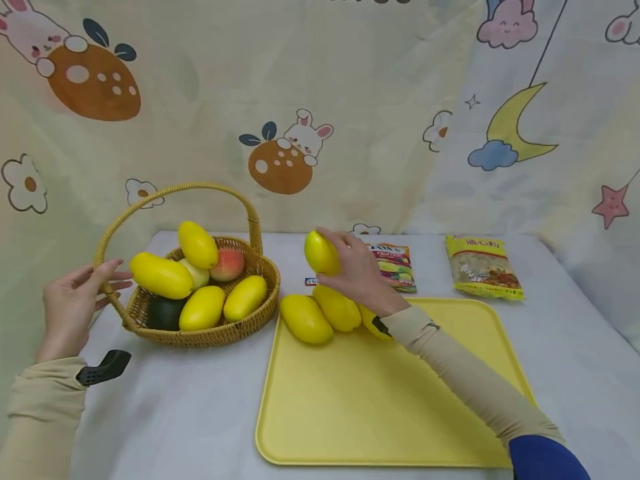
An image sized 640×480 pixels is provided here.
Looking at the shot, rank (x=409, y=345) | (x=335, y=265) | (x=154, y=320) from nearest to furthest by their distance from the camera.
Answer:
1. (x=409, y=345)
2. (x=335, y=265)
3. (x=154, y=320)

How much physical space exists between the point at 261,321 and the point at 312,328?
0.09 metres

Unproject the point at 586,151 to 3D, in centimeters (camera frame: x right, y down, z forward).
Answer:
(55.1, -20.4, 60.1)

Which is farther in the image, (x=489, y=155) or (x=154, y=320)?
(x=489, y=155)

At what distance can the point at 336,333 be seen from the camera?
1.852 ft

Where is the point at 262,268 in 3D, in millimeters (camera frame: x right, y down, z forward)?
(-113, 63, 634)

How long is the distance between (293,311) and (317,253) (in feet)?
0.53

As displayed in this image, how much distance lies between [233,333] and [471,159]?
0.60m

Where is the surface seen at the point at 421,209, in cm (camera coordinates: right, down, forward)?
(24.9, -8.4, 74.9)

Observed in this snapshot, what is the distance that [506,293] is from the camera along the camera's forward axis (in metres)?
0.61

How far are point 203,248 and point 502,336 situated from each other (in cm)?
56.9

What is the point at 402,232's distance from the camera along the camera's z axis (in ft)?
2.65

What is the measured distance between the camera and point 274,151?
627 millimetres

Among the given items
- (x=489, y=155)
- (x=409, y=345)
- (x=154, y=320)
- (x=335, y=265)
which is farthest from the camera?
(x=489, y=155)

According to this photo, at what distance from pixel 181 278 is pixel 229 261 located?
0.11 meters

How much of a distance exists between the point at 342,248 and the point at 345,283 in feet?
0.20

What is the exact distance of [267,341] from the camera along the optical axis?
577mm

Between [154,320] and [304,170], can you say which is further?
[304,170]

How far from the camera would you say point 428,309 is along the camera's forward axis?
0.56 meters

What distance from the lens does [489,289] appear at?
61.6cm

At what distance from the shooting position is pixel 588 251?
64.7cm

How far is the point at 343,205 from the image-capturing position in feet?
2.40
